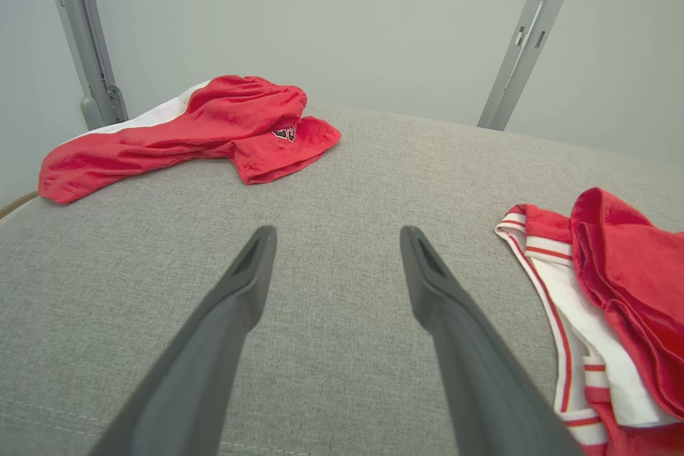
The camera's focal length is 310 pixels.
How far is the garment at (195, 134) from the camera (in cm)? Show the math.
True size ~ 27.4 cm
Edges: (55, 149), (323, 121)
Apparent size = sqrt((323 - 55)**2 + (149 - 121)**2) = 269 px
Depth = focal length * true size / apparent size = 310 * 27.4 / 269 = 31.6 cm
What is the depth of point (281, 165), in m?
0.293
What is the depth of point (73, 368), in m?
0.169
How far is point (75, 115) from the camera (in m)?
0.677
